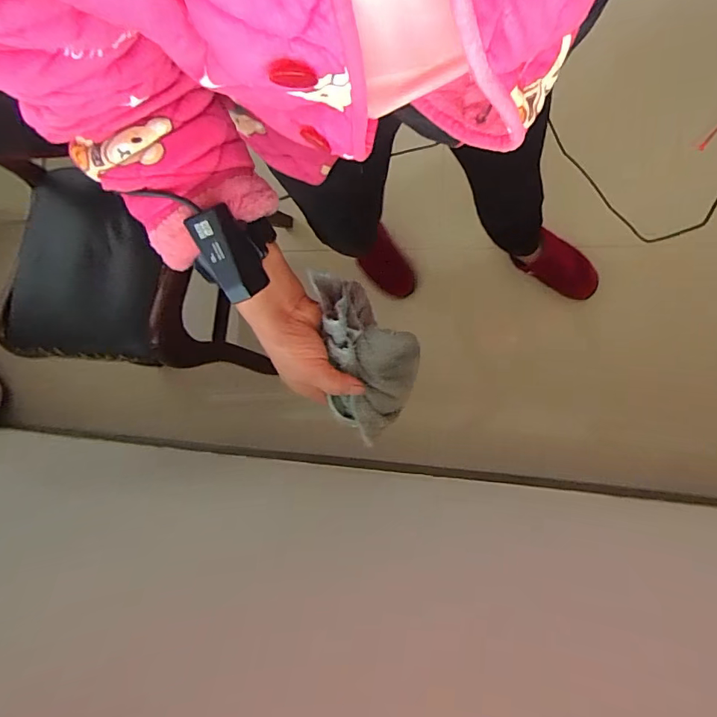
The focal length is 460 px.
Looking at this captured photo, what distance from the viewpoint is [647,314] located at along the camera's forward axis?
5.321 feet

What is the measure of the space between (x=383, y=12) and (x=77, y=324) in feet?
3.699

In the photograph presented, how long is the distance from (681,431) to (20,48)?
1.849 meters

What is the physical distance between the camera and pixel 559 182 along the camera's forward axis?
0.956 metres

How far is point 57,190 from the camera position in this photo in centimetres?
123.8

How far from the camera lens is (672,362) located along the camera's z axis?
155.7cm

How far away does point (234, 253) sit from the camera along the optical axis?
352 mm

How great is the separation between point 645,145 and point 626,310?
1122 mm

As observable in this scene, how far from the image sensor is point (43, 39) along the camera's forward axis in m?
0.242

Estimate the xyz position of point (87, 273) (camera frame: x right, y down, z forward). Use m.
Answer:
(-0.641, -0.217, 1.188)

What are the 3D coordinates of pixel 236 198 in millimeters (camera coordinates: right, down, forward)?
(-93, -129, 369)

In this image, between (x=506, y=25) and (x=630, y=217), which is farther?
(x=630, y=217)

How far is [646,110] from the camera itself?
0.687 m

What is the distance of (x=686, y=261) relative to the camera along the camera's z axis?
154.7 centimetres

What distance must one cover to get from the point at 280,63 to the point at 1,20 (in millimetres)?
122

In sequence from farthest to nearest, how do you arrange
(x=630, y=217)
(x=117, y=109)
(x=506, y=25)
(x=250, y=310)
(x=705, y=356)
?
(x=705, y=356), (x=630, y=217), (x=250, y=310), (x=117, y=109), (x=506, y=25)

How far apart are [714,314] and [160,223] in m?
1.825

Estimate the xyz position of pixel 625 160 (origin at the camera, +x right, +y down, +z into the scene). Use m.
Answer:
(0.483, -0.361, 0.743)

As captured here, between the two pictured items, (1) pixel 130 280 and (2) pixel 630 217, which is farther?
(1) pixel 130 280

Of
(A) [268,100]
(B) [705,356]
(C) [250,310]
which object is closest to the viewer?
(A) [268,100]

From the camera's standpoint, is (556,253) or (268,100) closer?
(268,100)

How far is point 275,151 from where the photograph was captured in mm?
515

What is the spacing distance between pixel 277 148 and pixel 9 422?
2.119 m
